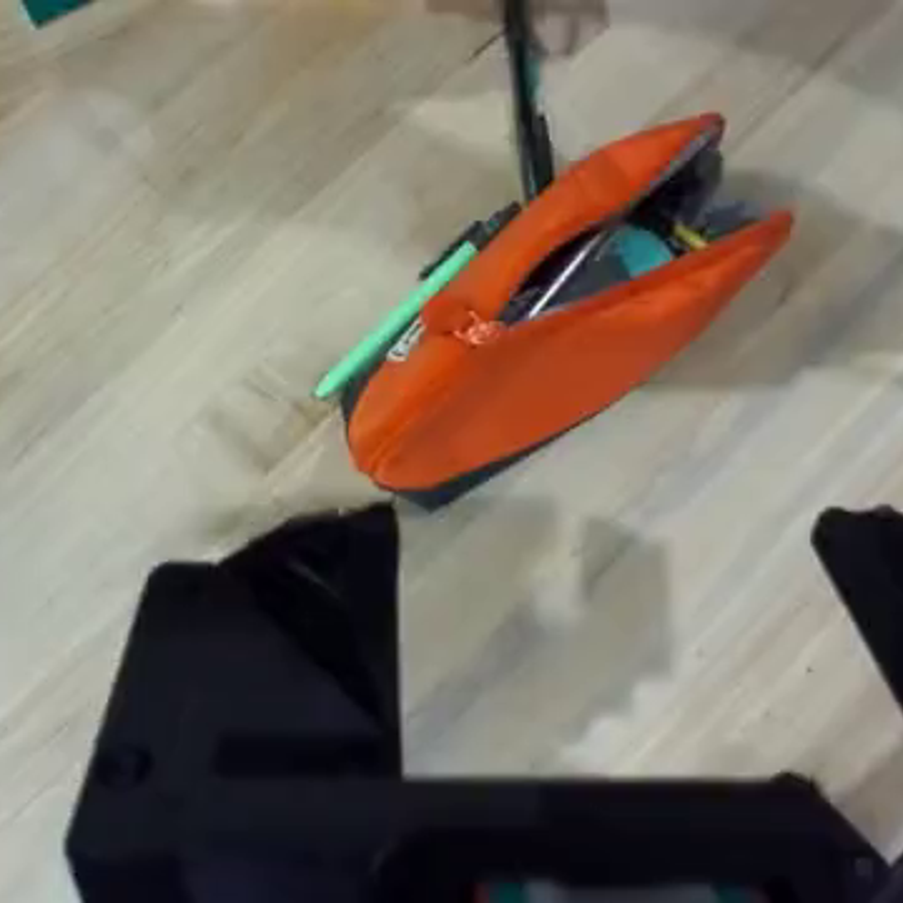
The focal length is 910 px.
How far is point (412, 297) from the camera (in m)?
0.47
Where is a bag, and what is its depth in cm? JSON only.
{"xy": [500, 372], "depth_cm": 38.7}
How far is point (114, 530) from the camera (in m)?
0.46
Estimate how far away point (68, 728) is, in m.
0.45
